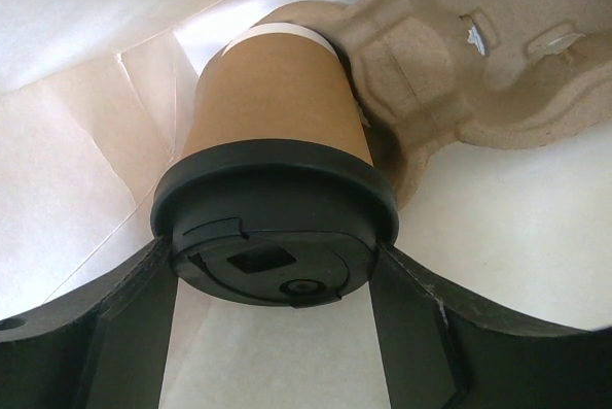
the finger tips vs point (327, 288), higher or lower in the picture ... higher
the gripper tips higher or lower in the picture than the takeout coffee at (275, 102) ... lower
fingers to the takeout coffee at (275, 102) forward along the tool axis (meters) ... 0.041
